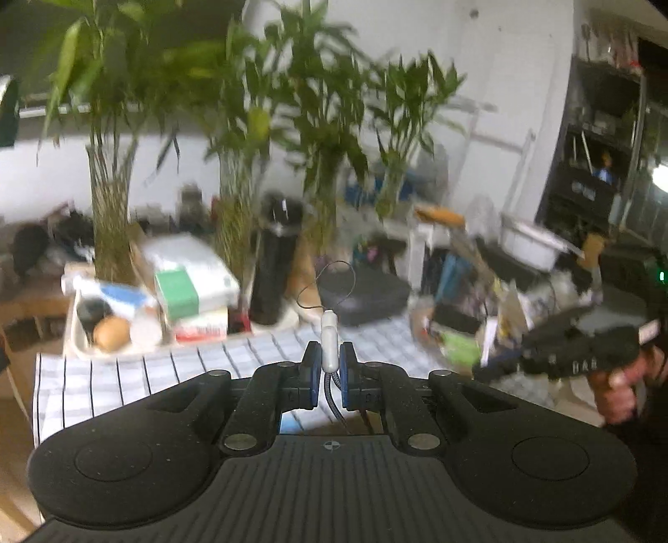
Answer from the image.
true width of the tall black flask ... 5.9 centimetres
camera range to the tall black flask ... 48.1 centimetres
